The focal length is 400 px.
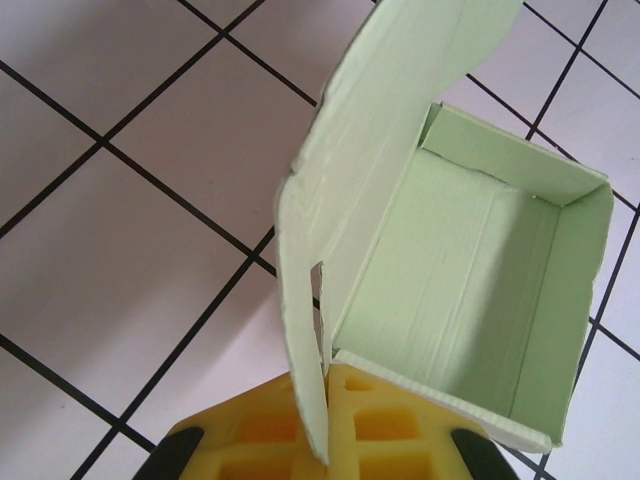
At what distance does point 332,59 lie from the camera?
0.843ft

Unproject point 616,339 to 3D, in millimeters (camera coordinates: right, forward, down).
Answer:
(195, 256, 64)

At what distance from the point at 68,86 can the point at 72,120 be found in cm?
2.0

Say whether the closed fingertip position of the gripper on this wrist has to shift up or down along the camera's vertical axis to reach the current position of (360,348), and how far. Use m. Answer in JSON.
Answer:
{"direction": "down", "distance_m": 0.022}

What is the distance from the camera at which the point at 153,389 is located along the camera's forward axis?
185 mm

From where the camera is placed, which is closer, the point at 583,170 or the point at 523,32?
the point at 583,170

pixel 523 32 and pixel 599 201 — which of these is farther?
pixel 523 32

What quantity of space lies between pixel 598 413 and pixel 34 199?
337 mm

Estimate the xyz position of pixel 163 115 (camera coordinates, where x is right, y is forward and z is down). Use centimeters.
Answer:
(-8.6, 21.9, -7.1)

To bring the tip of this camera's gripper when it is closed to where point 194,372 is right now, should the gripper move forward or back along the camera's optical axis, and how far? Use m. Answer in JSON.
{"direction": "forward", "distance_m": 0.097}

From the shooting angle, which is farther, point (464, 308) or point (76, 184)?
point (464, 308)

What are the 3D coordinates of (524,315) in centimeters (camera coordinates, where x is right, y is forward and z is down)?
(12.1, 23.1, 4.3)

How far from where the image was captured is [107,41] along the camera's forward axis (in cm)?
22.2

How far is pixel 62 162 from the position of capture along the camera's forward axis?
0.657 ft

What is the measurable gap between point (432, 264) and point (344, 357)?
8.2 cm

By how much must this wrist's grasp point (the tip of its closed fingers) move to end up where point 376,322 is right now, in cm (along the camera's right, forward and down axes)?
(3.0, 12.1, 0.9)

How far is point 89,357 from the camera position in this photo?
182 mm

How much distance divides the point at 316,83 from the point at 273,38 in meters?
0.040

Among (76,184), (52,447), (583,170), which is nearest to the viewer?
(52,447)

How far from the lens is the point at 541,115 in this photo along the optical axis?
29.0 cm

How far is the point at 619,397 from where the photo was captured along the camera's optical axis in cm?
24.4

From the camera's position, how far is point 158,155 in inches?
8.39

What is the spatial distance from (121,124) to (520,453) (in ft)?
0.938

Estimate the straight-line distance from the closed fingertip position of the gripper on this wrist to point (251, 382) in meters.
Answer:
0.114

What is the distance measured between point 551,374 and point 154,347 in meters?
0.198

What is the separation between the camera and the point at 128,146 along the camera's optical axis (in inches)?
8.29

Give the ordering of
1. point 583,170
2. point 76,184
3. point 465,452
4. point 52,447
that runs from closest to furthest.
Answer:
1. point 465,452
2. point 52,447
3. point 76,184
4. point 583,170
